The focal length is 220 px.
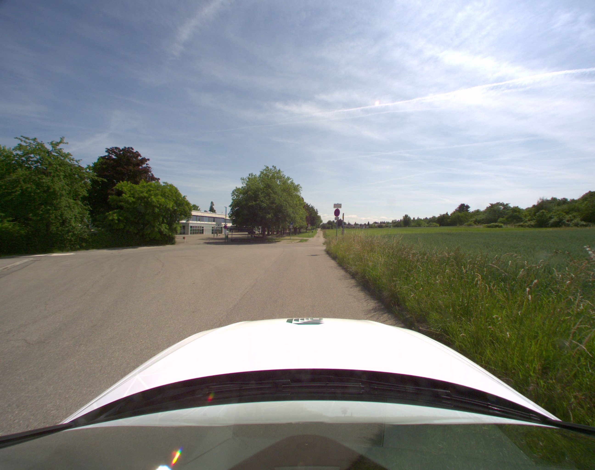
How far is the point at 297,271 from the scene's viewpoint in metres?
8.92

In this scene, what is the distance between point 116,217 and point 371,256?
31.3m

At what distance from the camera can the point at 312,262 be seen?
37.6ft

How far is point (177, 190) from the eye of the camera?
35045 millimetres

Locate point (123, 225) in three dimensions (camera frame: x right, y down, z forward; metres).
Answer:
(-22.17, -1.00, 27.66)

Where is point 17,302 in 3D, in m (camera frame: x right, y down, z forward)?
(-6.92, 1.66, 5.42)

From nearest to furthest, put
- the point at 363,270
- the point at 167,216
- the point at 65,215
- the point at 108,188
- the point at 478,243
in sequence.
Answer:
the point at 363,270 < the point at 478,243 < the point at 65,215 < the point at 167,216 < the point at 108,188

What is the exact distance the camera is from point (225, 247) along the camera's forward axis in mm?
27308

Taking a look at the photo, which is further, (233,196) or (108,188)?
(233,196)

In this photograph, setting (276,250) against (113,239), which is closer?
(276,250)

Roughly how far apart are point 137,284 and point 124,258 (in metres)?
12.2

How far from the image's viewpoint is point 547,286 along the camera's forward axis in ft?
7.35

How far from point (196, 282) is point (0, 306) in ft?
13.5

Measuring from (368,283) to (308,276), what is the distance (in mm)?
2453

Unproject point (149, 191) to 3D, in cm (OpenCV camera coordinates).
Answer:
(-1981, -543, 2900)

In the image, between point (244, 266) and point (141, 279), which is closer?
point (141, 279)

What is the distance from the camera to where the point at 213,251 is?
2124 centimetres

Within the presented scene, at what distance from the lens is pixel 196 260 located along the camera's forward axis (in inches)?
532

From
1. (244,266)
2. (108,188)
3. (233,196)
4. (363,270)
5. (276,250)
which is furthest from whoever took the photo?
(233,196)

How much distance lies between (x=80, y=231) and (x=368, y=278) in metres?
33.3

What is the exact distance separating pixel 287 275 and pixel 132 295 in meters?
4.61

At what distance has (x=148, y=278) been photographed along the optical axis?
313 inches

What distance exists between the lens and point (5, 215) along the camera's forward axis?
67.2ft
